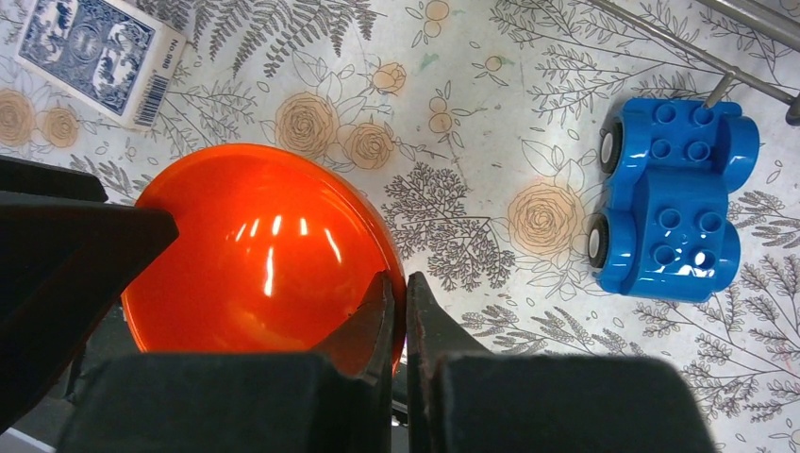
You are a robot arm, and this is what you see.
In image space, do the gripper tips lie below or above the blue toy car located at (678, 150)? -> below
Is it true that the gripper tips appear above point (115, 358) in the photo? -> yes
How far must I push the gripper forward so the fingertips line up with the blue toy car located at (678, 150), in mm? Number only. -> 70
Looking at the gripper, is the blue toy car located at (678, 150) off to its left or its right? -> right
